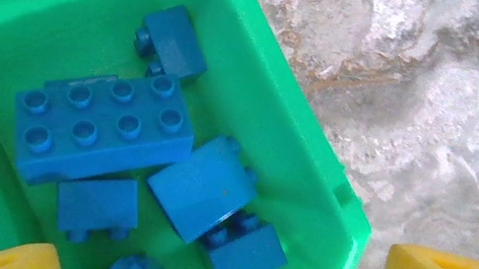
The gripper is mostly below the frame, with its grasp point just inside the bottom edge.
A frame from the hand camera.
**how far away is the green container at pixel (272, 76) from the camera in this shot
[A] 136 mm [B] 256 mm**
A

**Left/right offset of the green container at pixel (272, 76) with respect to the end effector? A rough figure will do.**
right 17 mm

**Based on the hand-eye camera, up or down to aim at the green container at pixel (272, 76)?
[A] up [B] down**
A

